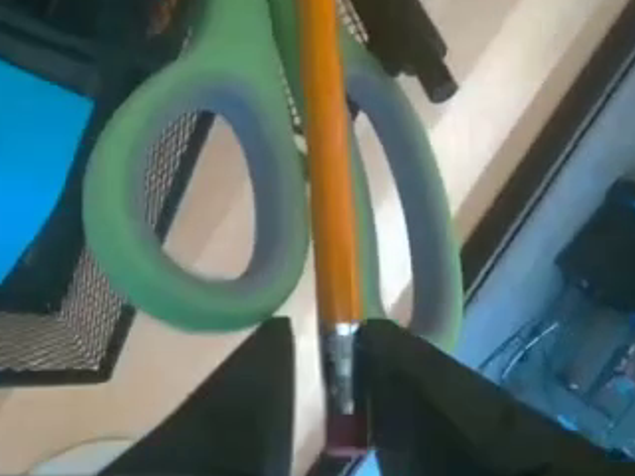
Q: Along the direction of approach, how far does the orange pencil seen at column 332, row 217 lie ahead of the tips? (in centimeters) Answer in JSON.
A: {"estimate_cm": 0.6}
